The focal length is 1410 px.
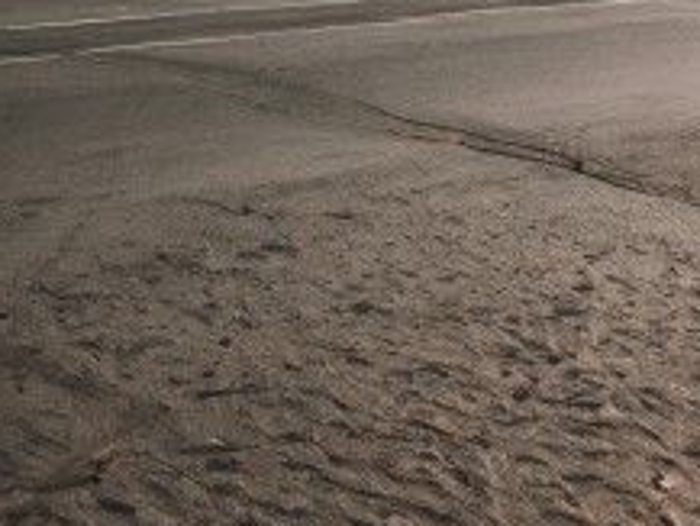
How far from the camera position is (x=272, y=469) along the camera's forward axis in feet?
8.09

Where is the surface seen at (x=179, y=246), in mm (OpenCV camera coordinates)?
(-477, -45, 3933)

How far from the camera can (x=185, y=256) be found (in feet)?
12.6

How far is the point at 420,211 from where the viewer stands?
4.32m

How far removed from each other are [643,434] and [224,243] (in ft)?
5.40

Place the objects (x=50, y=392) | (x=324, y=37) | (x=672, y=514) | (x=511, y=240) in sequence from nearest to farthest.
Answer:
(x=672, y=514) < (x=50, y=392) < (x=511, y=240) < (x=324, y=37)

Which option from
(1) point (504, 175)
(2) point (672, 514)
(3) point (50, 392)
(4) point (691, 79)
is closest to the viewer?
(2) point (672, 514)

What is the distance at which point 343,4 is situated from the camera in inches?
411

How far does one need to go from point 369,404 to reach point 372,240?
1273 mm

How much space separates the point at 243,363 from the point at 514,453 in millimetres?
707

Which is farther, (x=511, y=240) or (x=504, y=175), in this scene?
(x=504, y=175)

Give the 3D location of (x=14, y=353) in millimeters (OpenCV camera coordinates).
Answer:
(-729, 197, 3059)

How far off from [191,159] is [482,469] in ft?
9.28

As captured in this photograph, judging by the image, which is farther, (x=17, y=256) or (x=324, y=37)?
(x=324, y=37)

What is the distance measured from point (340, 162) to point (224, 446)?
2.57 m

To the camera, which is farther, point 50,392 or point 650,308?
point 650,308

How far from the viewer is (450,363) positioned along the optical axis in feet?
9.87

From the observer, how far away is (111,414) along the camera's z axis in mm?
2704

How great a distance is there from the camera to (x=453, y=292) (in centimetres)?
351

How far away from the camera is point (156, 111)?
6.05 m

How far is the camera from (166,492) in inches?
93.4

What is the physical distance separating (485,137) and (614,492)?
128 inches

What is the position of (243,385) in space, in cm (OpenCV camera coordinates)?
(-22, 25, 286)
